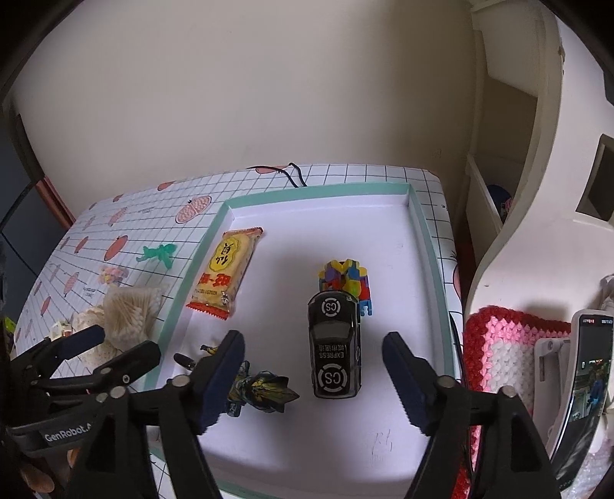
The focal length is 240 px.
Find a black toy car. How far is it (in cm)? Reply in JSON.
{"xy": [334, 346], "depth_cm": 13.2}
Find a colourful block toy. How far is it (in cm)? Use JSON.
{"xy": [345, 276], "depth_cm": 17.0}
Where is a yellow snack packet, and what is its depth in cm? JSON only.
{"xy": [226, 272], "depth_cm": 20.9}
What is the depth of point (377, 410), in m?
0.139
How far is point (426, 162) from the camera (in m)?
0.363
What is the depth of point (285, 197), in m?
0.273
